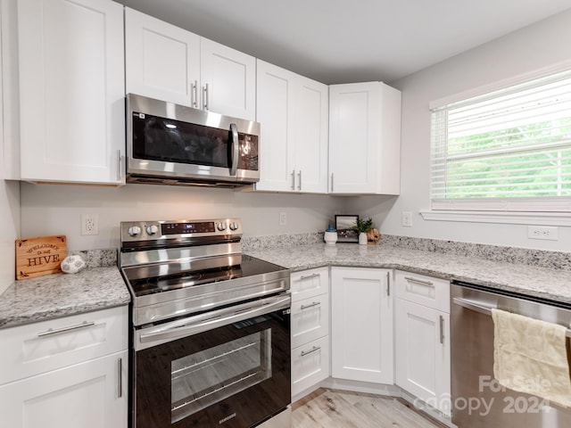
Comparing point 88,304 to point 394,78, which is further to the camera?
point 394,78

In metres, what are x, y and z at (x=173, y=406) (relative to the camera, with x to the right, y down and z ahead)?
(-0.48, 0.83, 1.21)

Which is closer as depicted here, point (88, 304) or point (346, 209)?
point (88, 304)

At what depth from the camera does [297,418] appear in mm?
1695

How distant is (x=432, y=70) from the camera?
2199 millimetres

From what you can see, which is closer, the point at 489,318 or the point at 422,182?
the point at 489,318

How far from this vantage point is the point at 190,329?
4.01 ft

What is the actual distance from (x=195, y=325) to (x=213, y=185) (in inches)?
38.2

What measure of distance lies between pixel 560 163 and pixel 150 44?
2374 millimetres

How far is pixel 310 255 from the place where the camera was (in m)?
2.02

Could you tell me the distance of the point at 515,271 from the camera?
154 centimetres

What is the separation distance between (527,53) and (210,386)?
8.52 feet

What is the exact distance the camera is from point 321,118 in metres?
2.27

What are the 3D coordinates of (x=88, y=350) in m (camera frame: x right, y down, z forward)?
(-0.75, 0.52, 1.07)

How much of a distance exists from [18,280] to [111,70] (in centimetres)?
109

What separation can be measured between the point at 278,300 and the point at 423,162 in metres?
1.63

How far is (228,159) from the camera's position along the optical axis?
5.54ft

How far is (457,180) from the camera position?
208 centimetres

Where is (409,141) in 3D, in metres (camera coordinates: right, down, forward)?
(1.04, -0.61, 2.36)

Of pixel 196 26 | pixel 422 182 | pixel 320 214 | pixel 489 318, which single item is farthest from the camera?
pixel 320 214

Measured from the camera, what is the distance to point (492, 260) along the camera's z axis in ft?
6.06

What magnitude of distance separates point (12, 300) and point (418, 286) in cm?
193

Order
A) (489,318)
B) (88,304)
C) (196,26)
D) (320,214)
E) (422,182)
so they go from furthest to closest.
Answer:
(320,214)
(422,182)
(196,26)
(489,318)
(88,304)
